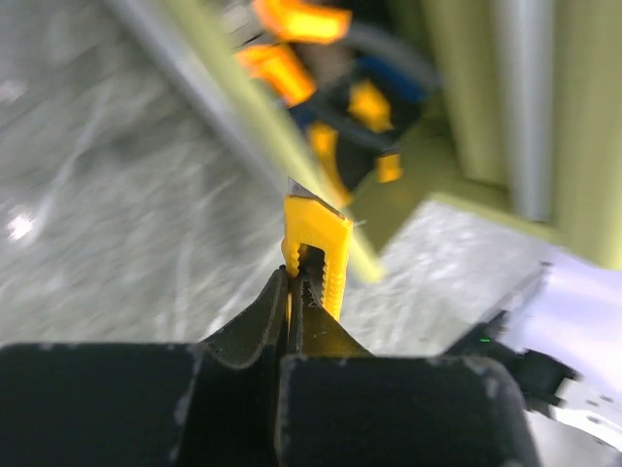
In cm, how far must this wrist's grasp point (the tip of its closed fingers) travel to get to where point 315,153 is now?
9.7

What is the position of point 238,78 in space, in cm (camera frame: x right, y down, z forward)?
(-2.5, -5.5, 13.2)

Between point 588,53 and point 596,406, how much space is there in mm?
587

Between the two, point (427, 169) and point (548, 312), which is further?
point (548, 312)

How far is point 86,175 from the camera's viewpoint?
18.1 centimetres

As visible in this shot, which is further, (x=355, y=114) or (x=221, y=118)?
(x=355, y=114)

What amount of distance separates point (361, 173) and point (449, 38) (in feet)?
0.37

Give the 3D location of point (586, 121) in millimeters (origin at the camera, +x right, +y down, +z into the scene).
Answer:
(105, -44, 143)

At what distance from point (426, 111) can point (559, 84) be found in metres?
0.15

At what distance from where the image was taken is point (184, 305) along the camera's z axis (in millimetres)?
246

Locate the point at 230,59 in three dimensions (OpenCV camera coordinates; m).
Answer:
(-0.027, -0.059, 0.128)

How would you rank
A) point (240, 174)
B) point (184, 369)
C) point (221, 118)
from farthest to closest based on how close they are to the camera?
point (240, 174) > point (221, 118) > point (184, 369)

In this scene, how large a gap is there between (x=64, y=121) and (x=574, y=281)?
0.91m

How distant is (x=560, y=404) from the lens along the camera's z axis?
1.776 feet

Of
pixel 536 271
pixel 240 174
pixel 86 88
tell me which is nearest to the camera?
pixel 86 88

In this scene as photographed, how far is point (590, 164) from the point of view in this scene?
15.6cm

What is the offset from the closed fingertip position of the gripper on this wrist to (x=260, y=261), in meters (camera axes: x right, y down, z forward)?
(-0.029, 0.000, 0.125)

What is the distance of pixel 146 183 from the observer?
0.20 metres

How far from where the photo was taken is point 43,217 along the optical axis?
17.6 centimetres

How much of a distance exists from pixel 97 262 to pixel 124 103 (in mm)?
83

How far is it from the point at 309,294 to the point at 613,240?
16.0cm

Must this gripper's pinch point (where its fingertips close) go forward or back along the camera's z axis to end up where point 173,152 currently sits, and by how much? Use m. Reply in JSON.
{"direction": "forward", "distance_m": 0.054}

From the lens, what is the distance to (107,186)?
189mm

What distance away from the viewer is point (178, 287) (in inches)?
9.37

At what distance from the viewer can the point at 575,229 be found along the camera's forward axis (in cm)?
19.2

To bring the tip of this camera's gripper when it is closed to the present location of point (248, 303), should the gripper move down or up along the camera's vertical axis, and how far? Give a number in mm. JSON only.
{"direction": "down", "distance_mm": 32}

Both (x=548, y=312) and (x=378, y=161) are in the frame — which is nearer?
(x=378, y=161)
